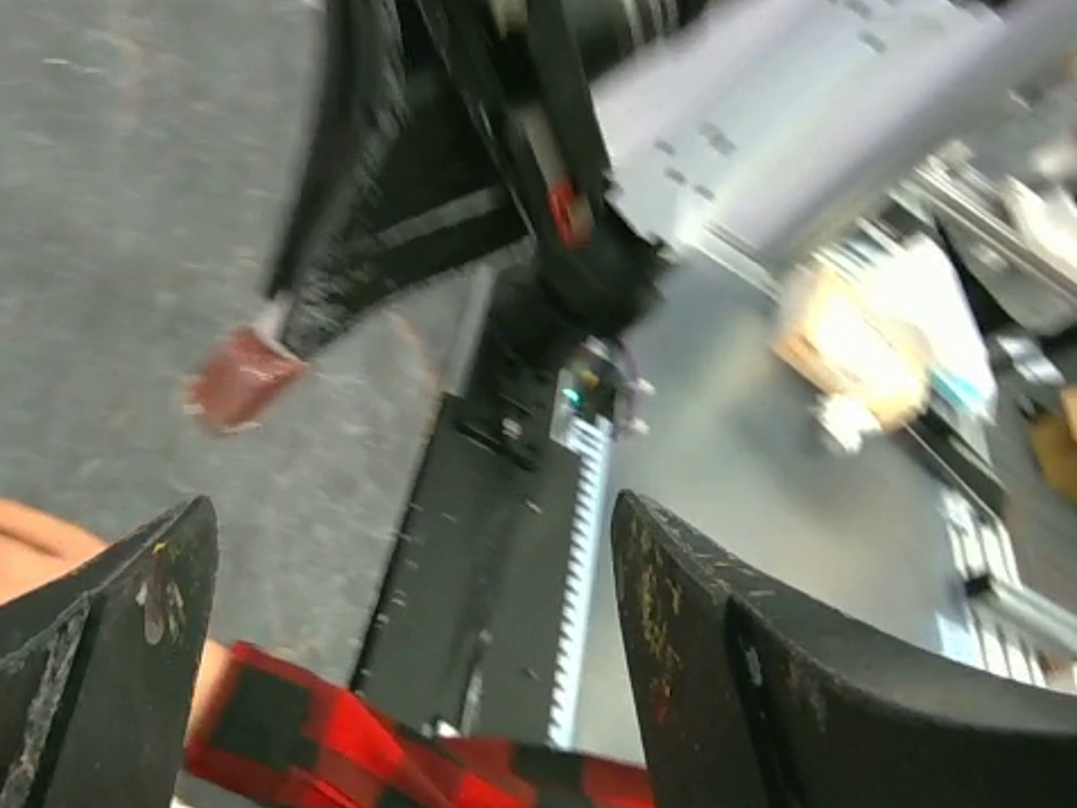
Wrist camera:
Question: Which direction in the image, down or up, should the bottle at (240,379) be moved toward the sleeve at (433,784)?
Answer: down

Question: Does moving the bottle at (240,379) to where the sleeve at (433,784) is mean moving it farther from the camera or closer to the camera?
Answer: farther

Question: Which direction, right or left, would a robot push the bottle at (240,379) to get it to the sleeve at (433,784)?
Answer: right

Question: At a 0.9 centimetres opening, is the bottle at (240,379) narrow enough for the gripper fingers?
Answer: nope

